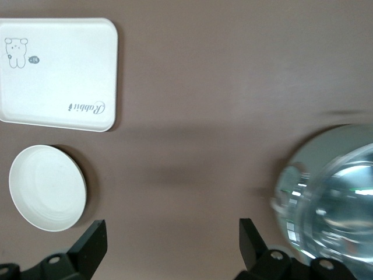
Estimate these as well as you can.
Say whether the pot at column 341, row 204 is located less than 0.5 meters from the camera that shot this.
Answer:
Yes
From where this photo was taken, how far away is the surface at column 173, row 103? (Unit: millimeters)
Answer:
About 431 millimeters from the camera.
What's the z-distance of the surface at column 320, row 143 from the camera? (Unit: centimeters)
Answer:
It's about 33.5 centimeters away.
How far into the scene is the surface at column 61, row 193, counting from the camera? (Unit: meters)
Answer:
The camera is 0.513 meters from the surface at column 61, row 193.
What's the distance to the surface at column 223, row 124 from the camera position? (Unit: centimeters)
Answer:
Depth: 41.6 centimeters.
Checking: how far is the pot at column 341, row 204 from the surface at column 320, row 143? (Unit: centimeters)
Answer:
Around 9.5 centimeters, point to point.
